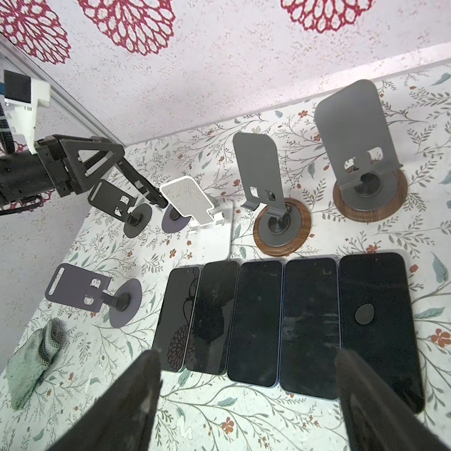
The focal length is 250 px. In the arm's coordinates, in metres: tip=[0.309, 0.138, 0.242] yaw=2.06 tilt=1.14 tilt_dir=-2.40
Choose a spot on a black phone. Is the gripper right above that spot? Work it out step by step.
Black phone: pixel (310, 317)
Spot straight below the gripper: (353, 392)
Gap right in the picture ≈ -0.031 m
Gap up in the picture ≈ 0.072 m
Picture right, in the arm's axes = (cos(yaw), sin(yaw)) = (cos(2.06), sin(2.06)) = (-0.470, 0.883)
Picture up, in the arm's axes = (-sin(yaw), cos(yaw)) = (-0.883, -0.470)
Move = gap right × picture right + gap up × picture up = -0.031 × (-0.470, 0.883) + 0.072 × (-0.883, -0.470) = (-0.049, -0.061) m
Goal = tip + move = (0.309, 0.138) + (-0.049, -0.061) = (0.260, 0.077) m
Length of the move = √((-0.049)² + (-0.061)²) = 0.078 m
Lined up (within 0.02 m)? 0.078 ≥ 0.02, so no
